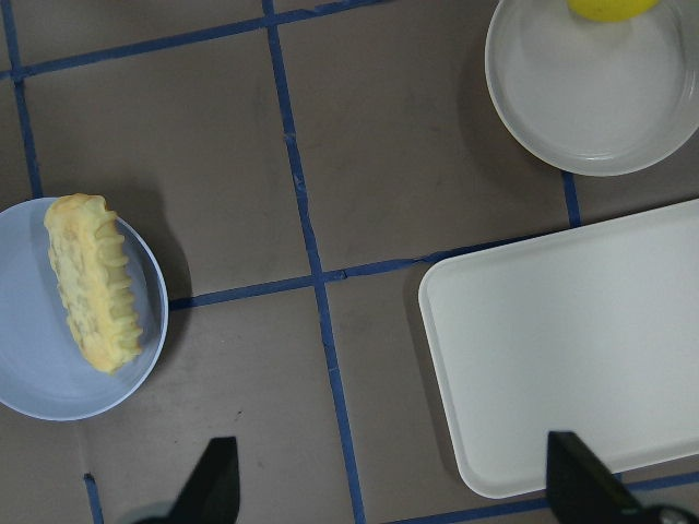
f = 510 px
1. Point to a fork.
The camera can't see the fork from here.
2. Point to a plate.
(43, 372)
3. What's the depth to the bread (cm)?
41.2 centimetres
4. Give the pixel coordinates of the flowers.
I don't see any flowers in this image.
